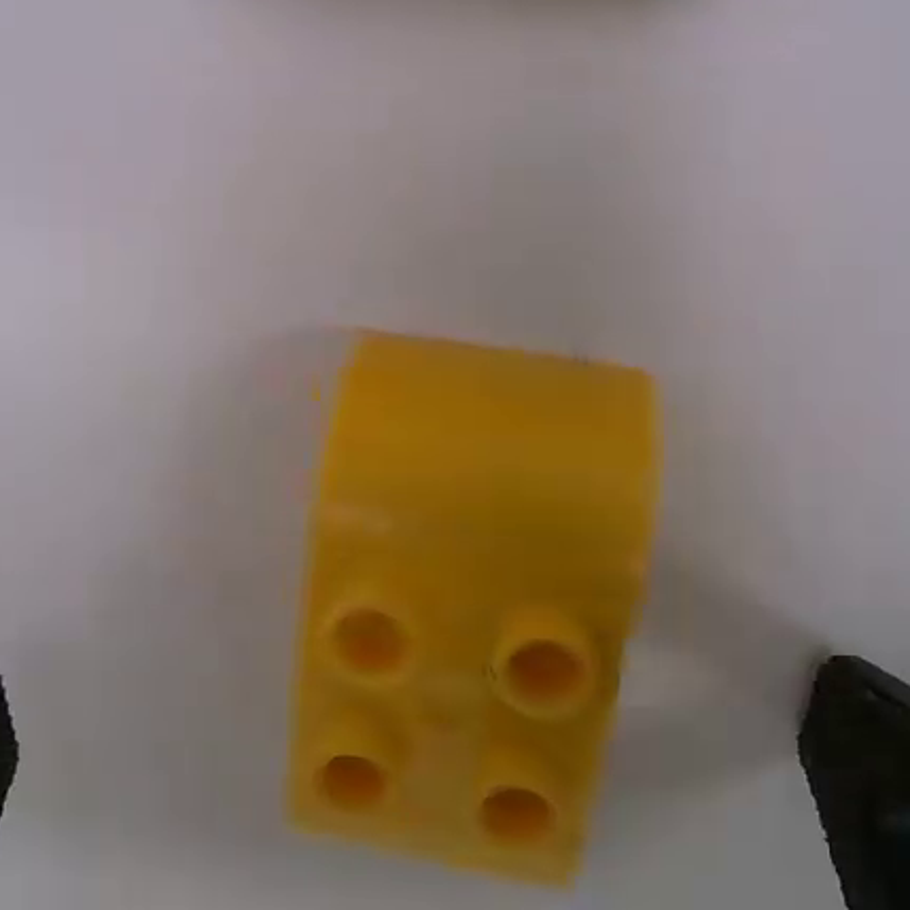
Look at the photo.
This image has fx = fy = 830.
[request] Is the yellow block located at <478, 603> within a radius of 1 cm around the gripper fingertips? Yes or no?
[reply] no
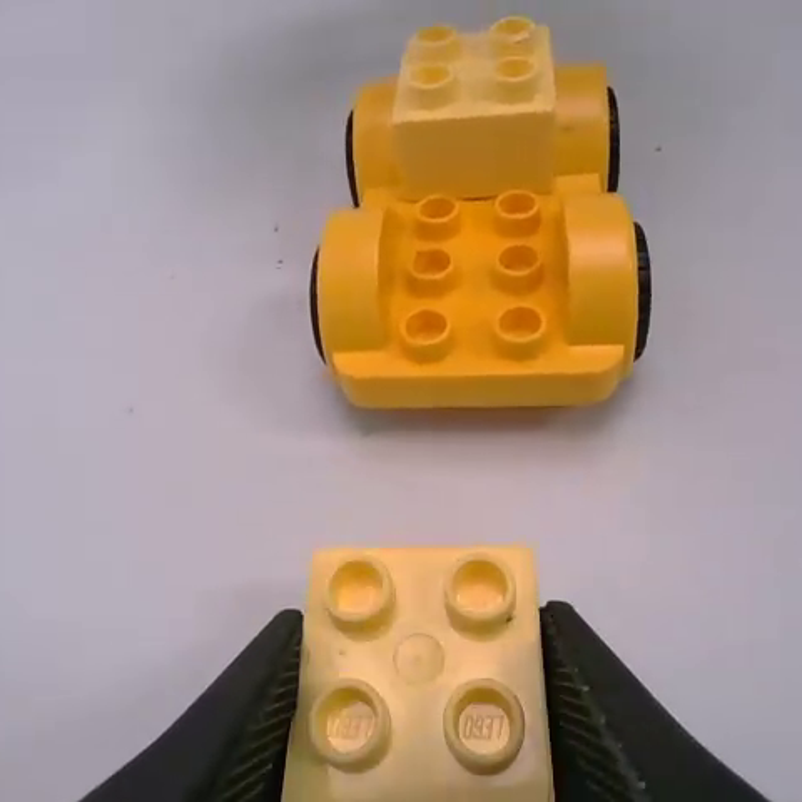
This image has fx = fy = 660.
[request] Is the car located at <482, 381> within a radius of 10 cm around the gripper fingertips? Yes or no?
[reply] yes
